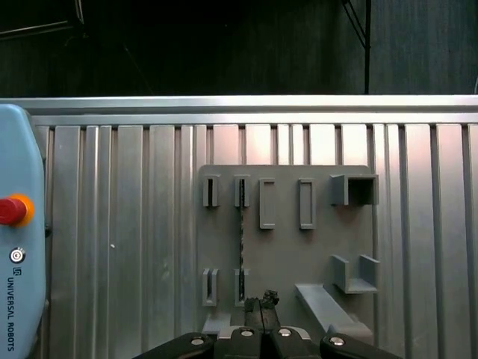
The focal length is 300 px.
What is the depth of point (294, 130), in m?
0.37
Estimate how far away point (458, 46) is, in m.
1.24
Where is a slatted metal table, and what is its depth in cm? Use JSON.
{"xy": [128, 247], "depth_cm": 35.8}
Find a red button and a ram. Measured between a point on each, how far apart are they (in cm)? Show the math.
Red button: at (11, 209), depth ≈ 30.8 cm
Ram: at (241, 238), depth ≈ 34.8 cm
Gap across the image ≈ 24.6 cm
Depth gap = 34.8 − 30.8 = 4.0 cm
Distance = √(gap across the image² + depth gap²) = √(24.6² + 4.0²) = 24.9 cm
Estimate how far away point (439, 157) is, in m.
0.36
